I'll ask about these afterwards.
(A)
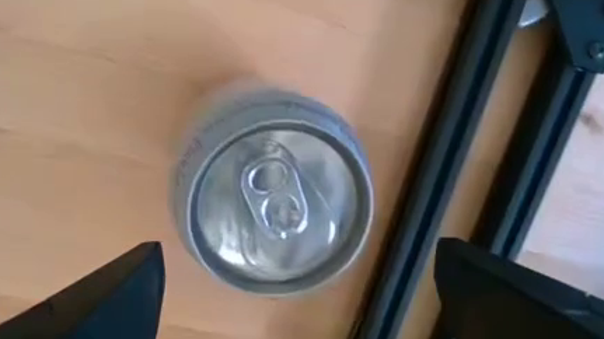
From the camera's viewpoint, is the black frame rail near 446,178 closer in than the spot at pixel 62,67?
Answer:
nope
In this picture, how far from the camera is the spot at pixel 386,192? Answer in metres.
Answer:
0.268m
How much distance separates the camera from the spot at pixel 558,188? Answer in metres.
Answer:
0.280m
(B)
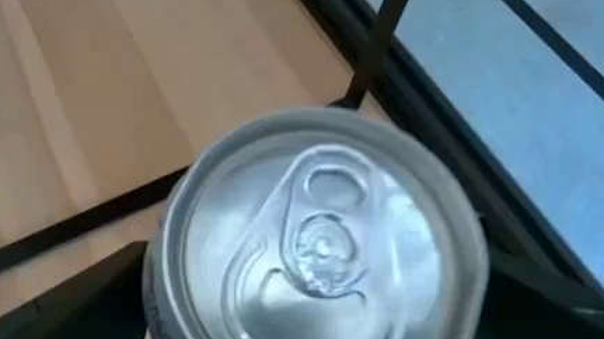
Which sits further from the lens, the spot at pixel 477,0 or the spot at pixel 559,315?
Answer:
the spot at pixel 477,0
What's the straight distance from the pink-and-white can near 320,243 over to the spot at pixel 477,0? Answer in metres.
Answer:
1.644m
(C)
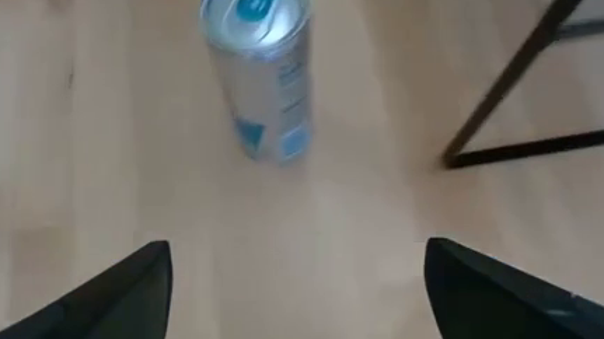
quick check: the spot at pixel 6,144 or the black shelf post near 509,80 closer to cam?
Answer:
the black shelf post near 509,80
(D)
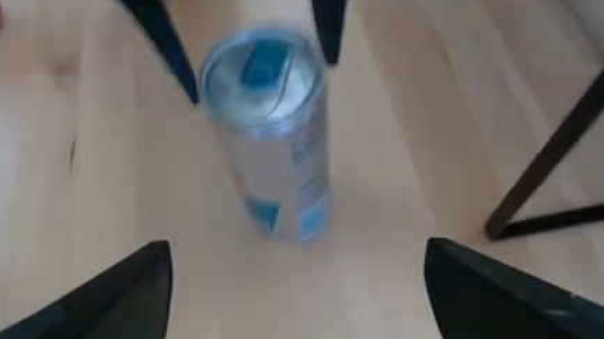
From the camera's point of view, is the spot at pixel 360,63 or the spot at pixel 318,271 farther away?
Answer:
the spot at pixel 360,63
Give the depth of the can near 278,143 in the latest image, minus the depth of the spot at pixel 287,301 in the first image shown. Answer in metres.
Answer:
-0.084m
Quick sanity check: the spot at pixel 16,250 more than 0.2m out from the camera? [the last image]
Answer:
yep
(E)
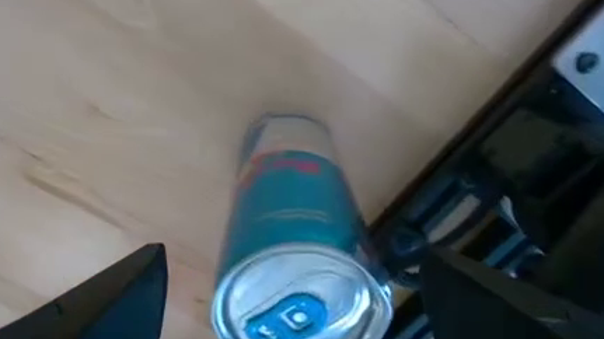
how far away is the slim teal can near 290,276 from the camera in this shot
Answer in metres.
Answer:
0.113m
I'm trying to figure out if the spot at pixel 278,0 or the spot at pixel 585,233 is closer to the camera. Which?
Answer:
the spot at pixel 585,233
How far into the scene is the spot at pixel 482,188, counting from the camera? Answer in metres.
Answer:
0.243m
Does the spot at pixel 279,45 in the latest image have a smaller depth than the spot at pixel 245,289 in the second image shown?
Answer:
nope
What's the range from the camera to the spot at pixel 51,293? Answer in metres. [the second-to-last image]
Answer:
0.275m
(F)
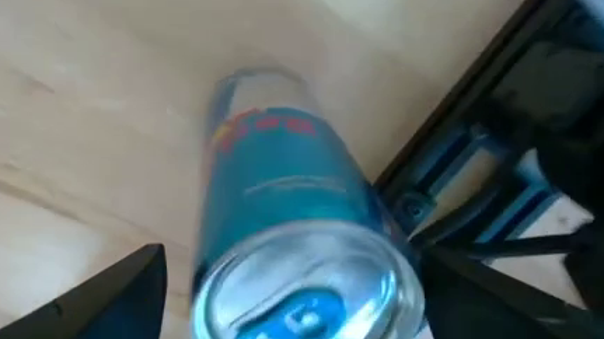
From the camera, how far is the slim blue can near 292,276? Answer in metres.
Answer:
0.093m
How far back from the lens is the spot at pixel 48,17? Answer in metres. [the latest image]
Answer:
0.183m
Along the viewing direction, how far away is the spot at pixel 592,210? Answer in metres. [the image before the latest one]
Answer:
0.149m
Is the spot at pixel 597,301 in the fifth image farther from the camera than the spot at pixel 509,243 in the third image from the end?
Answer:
nope
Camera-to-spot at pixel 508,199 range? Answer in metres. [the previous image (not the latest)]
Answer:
0.247m
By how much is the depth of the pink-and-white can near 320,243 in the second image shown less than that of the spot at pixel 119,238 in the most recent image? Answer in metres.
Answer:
0.147m
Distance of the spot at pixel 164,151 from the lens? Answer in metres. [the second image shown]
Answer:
0.213m
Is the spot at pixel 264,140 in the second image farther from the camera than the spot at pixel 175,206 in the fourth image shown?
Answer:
nope
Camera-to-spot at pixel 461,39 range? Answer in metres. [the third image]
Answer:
0.365m
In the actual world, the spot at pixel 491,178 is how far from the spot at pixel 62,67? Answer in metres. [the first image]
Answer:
0.240m
